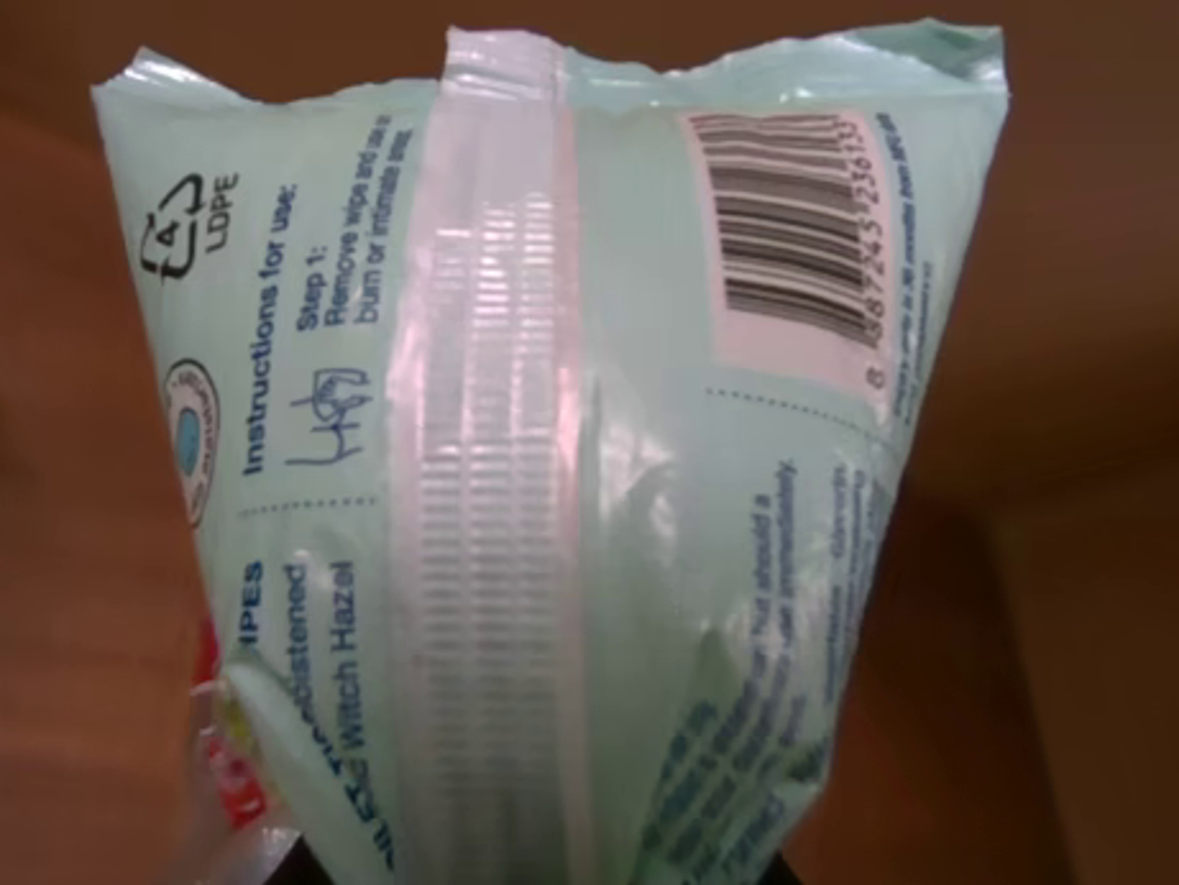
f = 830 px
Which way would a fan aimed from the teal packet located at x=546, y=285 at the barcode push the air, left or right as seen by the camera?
right
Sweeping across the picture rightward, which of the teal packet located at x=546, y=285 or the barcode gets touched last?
the barcode
